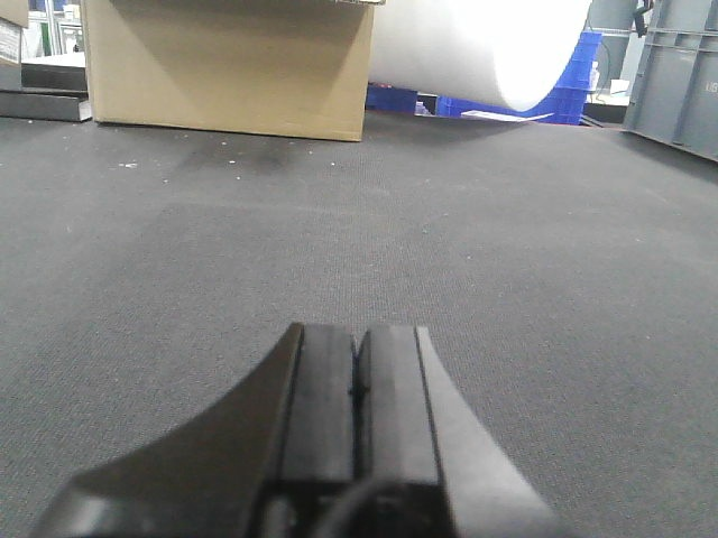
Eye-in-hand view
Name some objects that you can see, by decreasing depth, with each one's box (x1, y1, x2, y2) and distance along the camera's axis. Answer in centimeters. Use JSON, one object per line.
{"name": "blue plastic crate", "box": [436, 33, 602, 124], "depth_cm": 152.4}
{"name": "blue plastic crate", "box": [366, 85, 417, 114], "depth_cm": 129.0}
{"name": "gray plastic crate", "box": [624, 30, 718, 160], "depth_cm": 110.3}
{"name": "white plastic roll", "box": [370, 0, 591, 111], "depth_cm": 102.2}
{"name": "brown cardboard box", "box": [83, 0, 374, 140], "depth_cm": 89.2}

